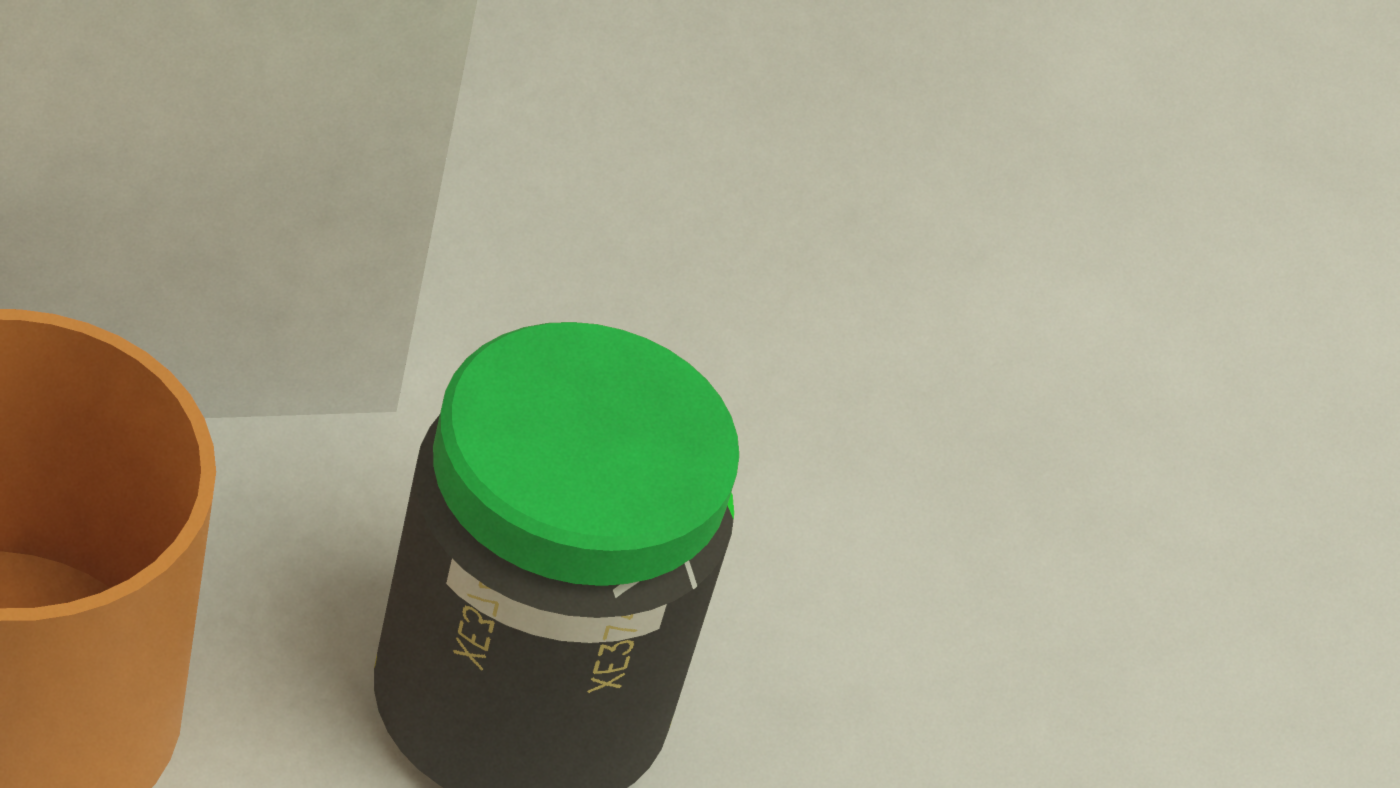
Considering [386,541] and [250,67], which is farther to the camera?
[386,541]

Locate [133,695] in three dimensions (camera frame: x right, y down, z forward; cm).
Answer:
(-11.4, 6.1, 66.4)

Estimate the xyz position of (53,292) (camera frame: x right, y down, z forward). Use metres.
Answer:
(-0.143, -0.023, 0.732)

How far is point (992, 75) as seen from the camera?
36.03 inches

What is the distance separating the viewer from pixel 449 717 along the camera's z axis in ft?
2.27

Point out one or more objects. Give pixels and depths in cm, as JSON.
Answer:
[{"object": "jar", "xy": [556, 561], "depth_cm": 65.2}]

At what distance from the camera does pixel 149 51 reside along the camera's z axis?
684mm

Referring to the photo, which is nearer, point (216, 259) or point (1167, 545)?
point (216, 259)

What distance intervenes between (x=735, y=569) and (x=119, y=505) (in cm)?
15.0

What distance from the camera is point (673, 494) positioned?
660mm

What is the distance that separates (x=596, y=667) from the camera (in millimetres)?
674

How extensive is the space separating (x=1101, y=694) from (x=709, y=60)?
0.730 feet

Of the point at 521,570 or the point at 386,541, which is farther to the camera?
the point at 386,541

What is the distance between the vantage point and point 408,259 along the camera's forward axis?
749 mm

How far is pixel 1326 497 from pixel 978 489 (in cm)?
9.2

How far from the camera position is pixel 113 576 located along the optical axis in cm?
72.7

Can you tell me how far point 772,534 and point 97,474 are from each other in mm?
167

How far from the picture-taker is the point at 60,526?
2.374ft
